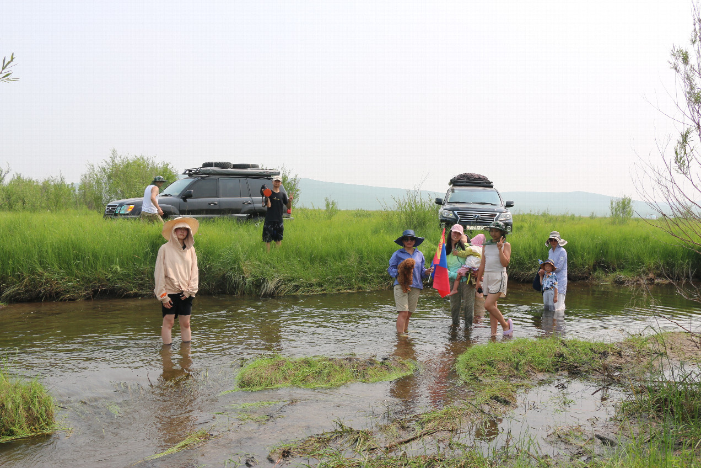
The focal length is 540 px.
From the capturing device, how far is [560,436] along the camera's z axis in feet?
14.6

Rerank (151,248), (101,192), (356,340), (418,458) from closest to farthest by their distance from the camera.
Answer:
(418,458) → (356,340) → (151,248) → (101,192)

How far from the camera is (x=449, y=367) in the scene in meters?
6.52

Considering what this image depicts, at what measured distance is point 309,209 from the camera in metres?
24.8

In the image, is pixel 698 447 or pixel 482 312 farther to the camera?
pixel 482 312

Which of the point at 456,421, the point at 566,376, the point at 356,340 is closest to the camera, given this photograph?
the point at 456,421

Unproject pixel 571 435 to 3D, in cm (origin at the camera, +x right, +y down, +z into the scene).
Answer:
(183, 166, 445)

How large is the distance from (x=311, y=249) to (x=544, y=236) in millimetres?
6849

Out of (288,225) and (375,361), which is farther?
(288,225)

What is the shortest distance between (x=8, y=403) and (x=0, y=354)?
9.53 feet

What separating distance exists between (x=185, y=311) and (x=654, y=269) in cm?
1226

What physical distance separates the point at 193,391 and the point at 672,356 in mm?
5816

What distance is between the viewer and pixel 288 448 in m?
4.16

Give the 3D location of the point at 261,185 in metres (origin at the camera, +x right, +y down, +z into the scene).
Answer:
(-2.83, -1.55, 17.08)

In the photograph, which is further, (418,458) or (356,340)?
(356,340)

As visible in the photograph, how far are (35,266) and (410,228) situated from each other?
438 inches

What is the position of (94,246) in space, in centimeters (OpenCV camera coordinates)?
(-534, 27, 1121)

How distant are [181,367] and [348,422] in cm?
258

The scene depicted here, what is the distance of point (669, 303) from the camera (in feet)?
36.2

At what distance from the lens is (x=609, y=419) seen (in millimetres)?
4789

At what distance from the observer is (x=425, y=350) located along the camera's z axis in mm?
7348

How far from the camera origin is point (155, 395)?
5.46m

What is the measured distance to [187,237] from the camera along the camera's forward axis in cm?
712
